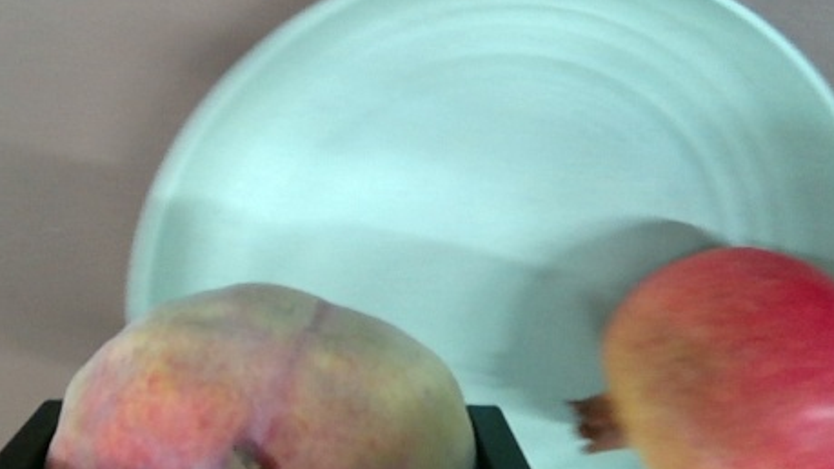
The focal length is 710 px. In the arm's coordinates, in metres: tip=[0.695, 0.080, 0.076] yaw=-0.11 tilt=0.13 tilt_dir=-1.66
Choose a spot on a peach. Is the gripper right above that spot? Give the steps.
Peach: at (264, 446)
Going straight down, the gripper lands at: (288, 298)
Offset right in the picture ≈ 0.001 m
Offset up in the picture ≈ 0.026 m (measured parallel to the ground, though from here the point appears below the landing spot)
Picture right, in the arm's axes = (cos(yaw), sin(yaw)) = (cos(-0.11), sin(-0.11)) = (0.994, -0.110)
Picture up, in the arm's axes = (-sin(yaw), cos(yaw)) = (0.110, 0.994)
Move = offset right × picture right + offset up × picture up = 0.001 × (0.994, -0.110) + 0.026 × (0.110, 0.994) = (0.004, 0.026) m
Target = tip + move = (0.695, 0.080) + (0.004, 0.026) = (0.699, 0.106) m
Length of the move = √(0.004² + 0.026²) = 0.026 m
Lined up (within 0.02 m)? 0.026 ≥ 0.02, so no
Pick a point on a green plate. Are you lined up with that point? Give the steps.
Green plate: at (500, 148)
Going straight down, the gripper lands at: (288, 298)
Offset right in the picture ≈ 0.068 m
Offset up in the picture ≈ 0.049 m
Picture right, in the arm's axes = (cos(yaw), sin(yaw)) = (cos(-0.11), sin(-0.11)) = (0.994, -0.110)
Picture up, in the arm's axes = (-sin(yaw), cos(yaw)) = (0.110, 0.994)
Move = offset right × picture right + offset up × picture up = 0.068 × (0.994, -0.110) + 0.049 × (0.110, 0.994) = (0.073, 0.041) m
Target = tip + move = (0.695, 0.080) + (0.073, 0.041) = (0.768, 0.121) m
Length of the move = √(0.073² + 0.041²) = 0.084 m
Lined up (within 0.02 m)? 0.084 ≥ 0.02, so no
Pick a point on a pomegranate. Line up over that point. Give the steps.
Pomegranate: at (756, 391)
Going straight down, the gripper lands at: (288, 298)
Offset right in the picture ≈ 0.119 m
Offset up in the picture ≈ 0.000 m
Picture right, in the arm's axes = (cos(yaw), sin(yaw)) = (cos(-0.11), sin(-0.11)) = (0.994, -0.110)
Picture up, in the arm's axes = (-sin(yaw), cos(yaw)) = (0.110, 0.994)
Move = offset right × picture right + offset up × picture up = 0.119 × (0.994, -0.110) + 0.000 × (0.110, 0.994) = (0.118, -0.013) m
Target = tip + move = (0.695, 0.080) + (0.118, -0.013) = (0.813, 0.067) m
Length of the move = √(0.118² + (-0.013)²) = 0.119 m
Lined up to begin with (within 0.02 m)? 0.119 ≥ 0.02, so no
